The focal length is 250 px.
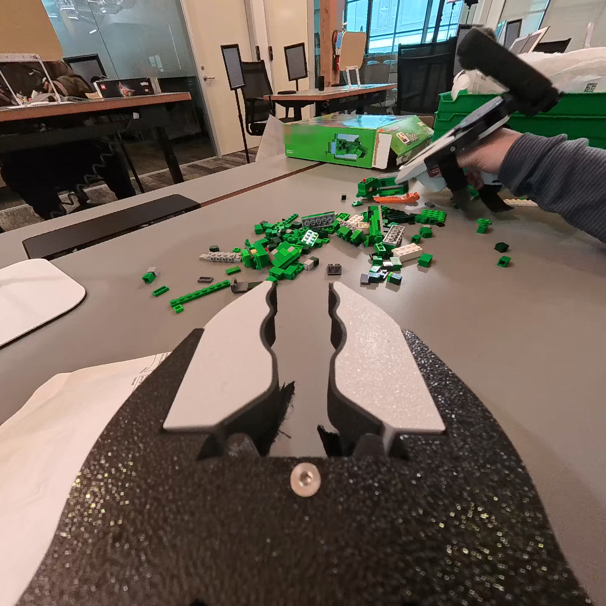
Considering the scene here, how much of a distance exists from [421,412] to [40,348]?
308 mm

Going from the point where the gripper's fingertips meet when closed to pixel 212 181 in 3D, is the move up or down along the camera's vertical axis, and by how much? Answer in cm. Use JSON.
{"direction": "up", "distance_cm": 26.6}

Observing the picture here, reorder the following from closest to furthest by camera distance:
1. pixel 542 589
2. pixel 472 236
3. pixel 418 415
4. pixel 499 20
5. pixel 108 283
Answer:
pixel 542 589, pixel 418 415, pixel 108 283, pixel 472 236, pixel 499 20

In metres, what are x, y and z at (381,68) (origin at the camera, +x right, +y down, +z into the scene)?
(1.360, -4.063, 4.408)

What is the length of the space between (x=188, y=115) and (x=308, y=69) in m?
2.399

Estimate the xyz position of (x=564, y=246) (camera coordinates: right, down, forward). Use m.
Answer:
(0.313, -0.067, 0.304)

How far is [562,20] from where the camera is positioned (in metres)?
4.093

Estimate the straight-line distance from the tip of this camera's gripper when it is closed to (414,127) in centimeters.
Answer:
67.4

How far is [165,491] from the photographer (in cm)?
4.8

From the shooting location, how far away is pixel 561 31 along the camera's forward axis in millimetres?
4134

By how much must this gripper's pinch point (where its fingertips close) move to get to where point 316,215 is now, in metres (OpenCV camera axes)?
(0.019, -0.113, 0.211)

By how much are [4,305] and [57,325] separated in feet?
0.262

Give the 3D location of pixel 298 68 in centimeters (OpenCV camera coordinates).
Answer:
(-5.2, -286.5, 310.8)

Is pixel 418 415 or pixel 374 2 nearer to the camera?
pixel 418 415

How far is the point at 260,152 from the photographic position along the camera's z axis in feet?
8.549

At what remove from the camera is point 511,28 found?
323.6 centimetres

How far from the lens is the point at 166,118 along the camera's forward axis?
1.413 metres

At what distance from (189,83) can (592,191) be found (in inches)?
173.23

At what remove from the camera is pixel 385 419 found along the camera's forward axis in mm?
65

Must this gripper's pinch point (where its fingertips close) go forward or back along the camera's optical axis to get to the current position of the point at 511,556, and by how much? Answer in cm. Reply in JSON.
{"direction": "back", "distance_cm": 10.3}

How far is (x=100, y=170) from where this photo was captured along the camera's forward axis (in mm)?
1306

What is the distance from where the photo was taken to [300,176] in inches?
22.32

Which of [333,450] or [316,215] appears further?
[316,215]

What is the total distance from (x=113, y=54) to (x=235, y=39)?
158.9 centimetres

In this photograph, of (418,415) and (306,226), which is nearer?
(418,415)

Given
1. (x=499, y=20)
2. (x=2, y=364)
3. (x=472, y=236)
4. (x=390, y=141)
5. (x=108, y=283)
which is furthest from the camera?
(x=499, y=20)

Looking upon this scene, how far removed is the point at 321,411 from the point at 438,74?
7.614 feet
